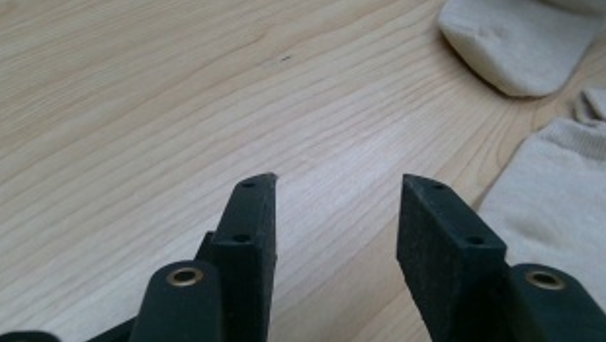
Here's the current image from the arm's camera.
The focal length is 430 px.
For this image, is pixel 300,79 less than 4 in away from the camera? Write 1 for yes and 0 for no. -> 0
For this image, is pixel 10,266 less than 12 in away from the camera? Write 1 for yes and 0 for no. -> 1
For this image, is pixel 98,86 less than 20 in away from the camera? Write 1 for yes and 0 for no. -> 1
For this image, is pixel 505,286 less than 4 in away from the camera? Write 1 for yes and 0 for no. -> 1
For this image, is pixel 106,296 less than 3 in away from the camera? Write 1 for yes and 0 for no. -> 0
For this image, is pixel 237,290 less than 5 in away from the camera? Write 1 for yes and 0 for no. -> 1
